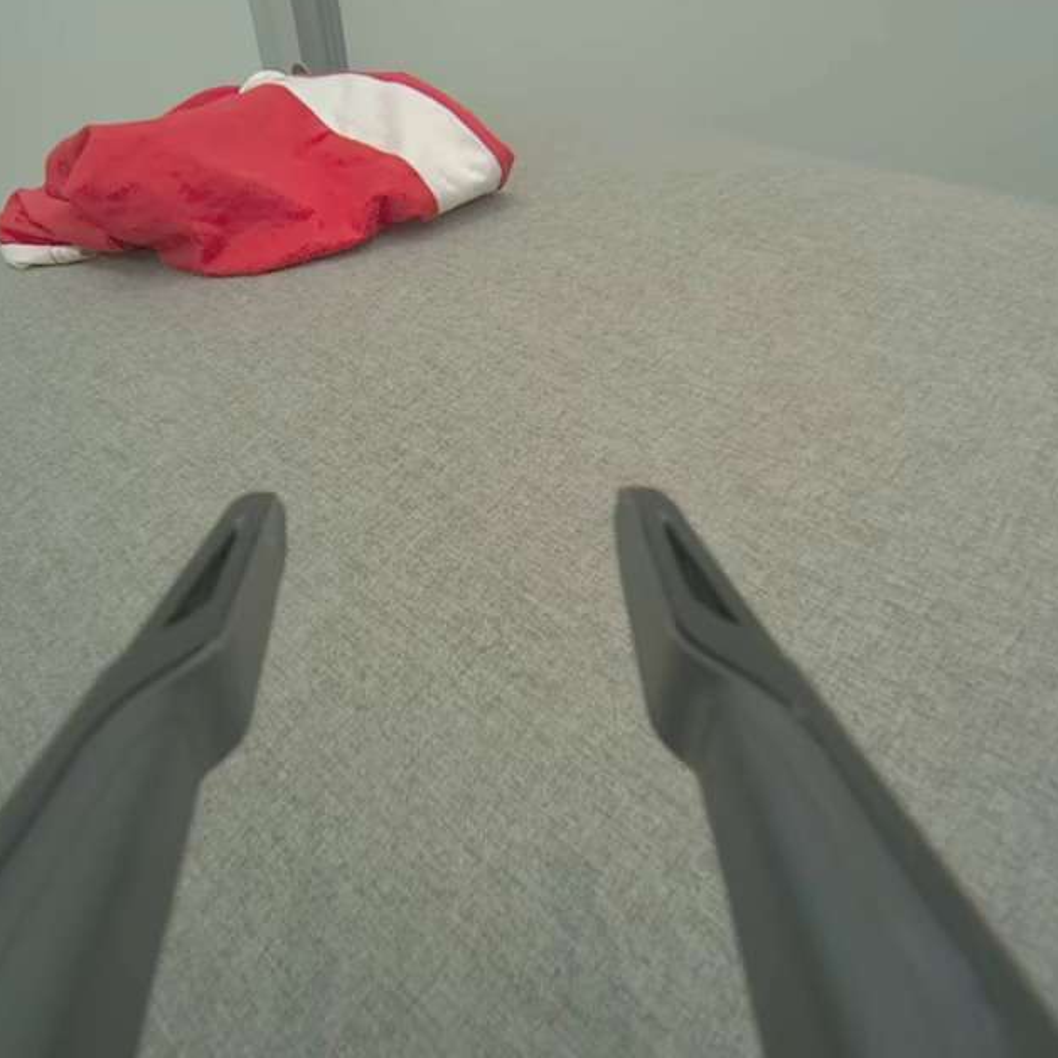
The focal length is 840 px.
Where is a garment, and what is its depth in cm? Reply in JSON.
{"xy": [280, 167], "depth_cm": 36.3}
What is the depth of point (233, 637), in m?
0.085
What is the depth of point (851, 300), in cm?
28.1
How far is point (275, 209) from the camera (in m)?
0.352
